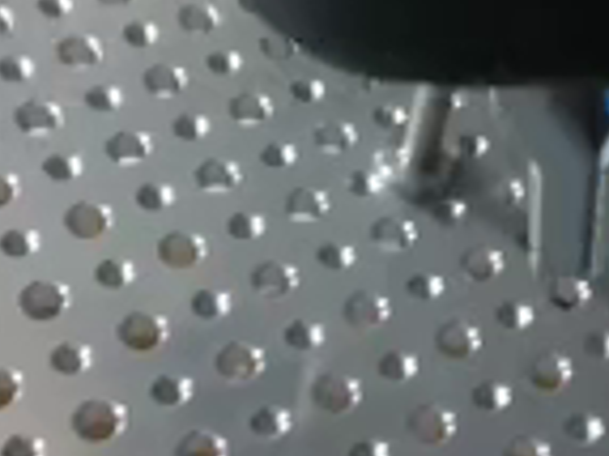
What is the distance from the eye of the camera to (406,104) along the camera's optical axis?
0.300 m

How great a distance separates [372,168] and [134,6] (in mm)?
69

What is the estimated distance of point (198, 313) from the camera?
10.62 inches

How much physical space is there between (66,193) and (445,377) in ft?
0.289

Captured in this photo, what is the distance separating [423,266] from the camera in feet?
0.909

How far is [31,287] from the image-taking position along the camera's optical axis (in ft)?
0.884

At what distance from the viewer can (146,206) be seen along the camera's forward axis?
0.284m

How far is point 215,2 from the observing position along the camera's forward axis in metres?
0.311

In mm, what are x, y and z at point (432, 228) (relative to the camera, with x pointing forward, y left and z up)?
(283, -28, 0)

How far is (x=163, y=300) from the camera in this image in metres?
0.269

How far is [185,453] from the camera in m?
0.252

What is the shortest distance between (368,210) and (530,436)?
0.061 metres

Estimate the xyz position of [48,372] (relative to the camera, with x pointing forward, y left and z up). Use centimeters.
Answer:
(25.9, 4.8, -2.8)

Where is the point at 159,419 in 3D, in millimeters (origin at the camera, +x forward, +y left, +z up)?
(256, 27, -37)

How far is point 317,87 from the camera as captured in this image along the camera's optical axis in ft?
0.989
